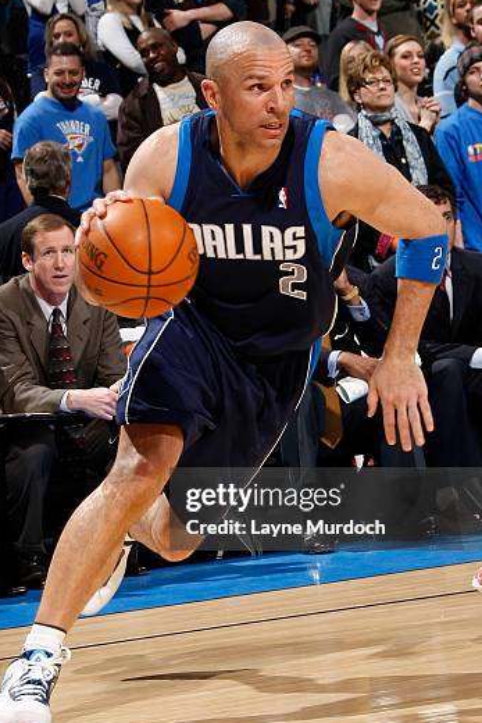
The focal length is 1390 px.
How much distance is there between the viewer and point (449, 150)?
948cm

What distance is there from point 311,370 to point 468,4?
22.9 feet

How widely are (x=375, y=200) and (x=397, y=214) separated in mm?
97

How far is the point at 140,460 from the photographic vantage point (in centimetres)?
405

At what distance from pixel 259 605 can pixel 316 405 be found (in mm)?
1871

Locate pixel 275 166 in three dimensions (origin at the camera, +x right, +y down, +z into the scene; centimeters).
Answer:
(11, -60, 429)

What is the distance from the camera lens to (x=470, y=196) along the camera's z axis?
9449 millimetres

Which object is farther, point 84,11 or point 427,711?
point 84,11

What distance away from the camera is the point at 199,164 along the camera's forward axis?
14.1ft

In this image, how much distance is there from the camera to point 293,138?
4.36 metres

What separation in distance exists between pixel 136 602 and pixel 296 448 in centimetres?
168

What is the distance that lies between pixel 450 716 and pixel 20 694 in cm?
117

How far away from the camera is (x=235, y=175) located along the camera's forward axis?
433cm

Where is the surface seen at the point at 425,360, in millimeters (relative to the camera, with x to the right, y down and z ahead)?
(1053, -4, 7915)

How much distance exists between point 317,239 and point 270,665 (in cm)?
151

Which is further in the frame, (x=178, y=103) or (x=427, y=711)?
(x=178, y=103)

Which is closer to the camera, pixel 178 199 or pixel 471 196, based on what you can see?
pixel 178 199

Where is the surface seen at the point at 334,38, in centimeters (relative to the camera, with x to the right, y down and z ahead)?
(71, -248, 1067)

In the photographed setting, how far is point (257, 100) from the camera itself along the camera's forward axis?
165 inches

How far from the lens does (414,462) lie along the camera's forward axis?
25.8 ft

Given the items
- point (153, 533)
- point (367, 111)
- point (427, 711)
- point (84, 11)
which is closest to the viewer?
point (427, 711)

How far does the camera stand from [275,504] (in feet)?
26.0

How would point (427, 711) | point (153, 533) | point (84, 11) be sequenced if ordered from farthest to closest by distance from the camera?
1. point (84, 11)
2. point (153, 533)
3. point (427, 711)
